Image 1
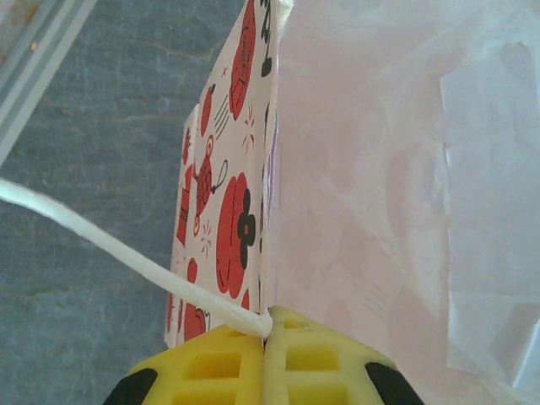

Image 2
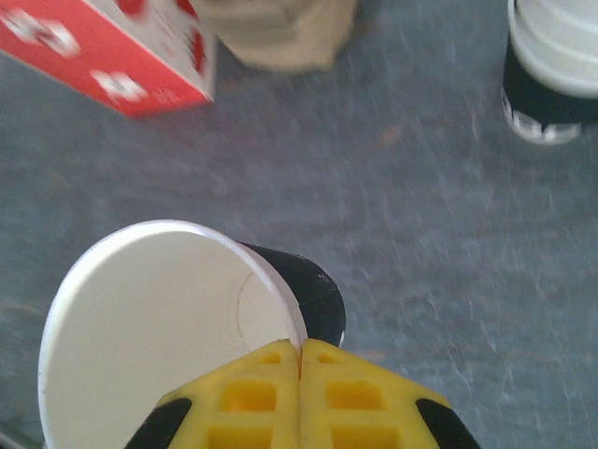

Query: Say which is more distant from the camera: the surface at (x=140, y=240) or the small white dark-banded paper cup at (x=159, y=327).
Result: small white dark-banded paper cup at (x=159, y=327)
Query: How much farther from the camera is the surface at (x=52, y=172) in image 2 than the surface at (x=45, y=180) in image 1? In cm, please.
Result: 8
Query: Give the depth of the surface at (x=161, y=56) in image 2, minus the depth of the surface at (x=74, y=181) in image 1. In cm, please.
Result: -6
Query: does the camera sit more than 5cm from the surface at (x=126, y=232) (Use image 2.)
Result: Yes
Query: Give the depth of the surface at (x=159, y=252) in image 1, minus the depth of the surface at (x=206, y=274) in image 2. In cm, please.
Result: 20
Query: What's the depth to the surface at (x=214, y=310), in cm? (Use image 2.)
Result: 17
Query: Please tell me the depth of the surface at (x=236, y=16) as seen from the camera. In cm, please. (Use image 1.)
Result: 43
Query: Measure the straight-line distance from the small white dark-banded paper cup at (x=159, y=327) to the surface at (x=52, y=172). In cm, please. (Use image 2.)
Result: 38
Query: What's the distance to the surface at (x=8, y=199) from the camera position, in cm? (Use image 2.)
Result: 45
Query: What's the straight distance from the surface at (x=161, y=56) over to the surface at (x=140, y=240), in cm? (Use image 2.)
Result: 23
